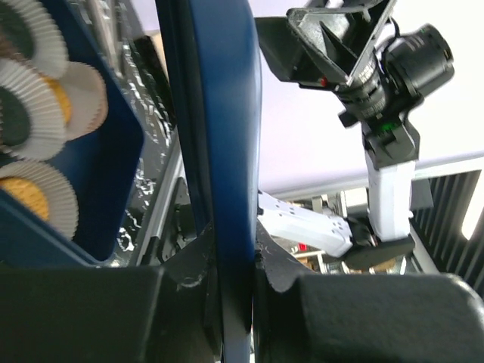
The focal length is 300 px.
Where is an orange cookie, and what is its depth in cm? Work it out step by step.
Pixel: (23, 189)
Edges: (7, 177), (48, 209)
Span in the image = sqrt((48 - 7)^2 + (209 - 177)^2) = 52 px
True span: about 4.1 cm
Distance from the camera = focal length * true span / span in the image = 300 * 4.1 / 52 = 23.7 cm
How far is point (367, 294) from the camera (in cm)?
3.3
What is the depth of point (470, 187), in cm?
297.9
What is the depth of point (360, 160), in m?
0.85
